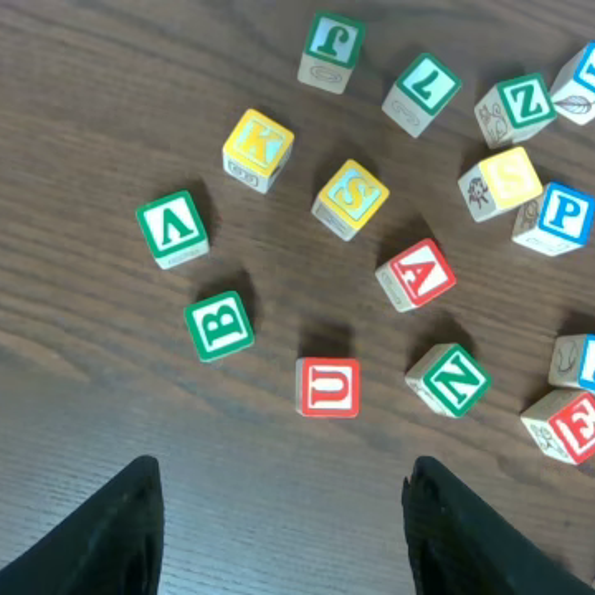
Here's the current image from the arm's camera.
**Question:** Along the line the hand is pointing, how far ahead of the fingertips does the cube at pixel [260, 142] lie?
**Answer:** about 231 millimeters

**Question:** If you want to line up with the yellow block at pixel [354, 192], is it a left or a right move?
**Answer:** right

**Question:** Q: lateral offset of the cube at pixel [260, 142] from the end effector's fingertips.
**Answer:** left by 11 millimeters

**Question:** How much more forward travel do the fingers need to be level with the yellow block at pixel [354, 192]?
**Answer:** about 220 millimeters

